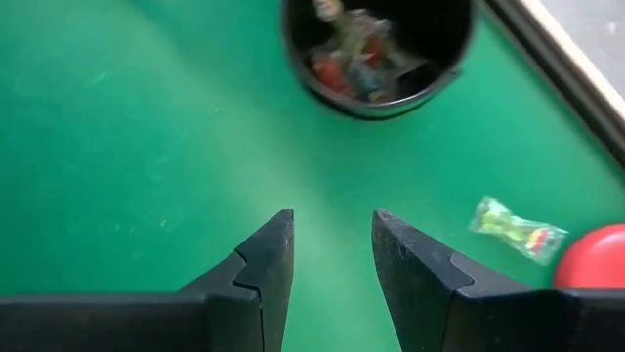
- What's the camera-distance offset of pixel (52, 272) beyond the black bowl at (376, 44)? Give it in mm. Number only.
= 56
- What's the range from the camera to pixel (124, 41)? Give it in mm. Number only.
= 381
- How far off is pixel (428, 170) from whoever took this picture? Give it in mm. Number only.
= 343
- Is it the case that pixel (108, 164) is closer to the camera than pixel (282, 247)?
= no
- what is distance between pixel (108, 164) and the black bowl at (376, 44)
Give it in mm. Number only.
= 338
- Report the depth value at pixel (134, 40). Give it in mm. Number only.
= 380
- What is the true 3D distance from pixel (428, 170) to pixel (134, 40)? Give it in mm. Number only.
= 376
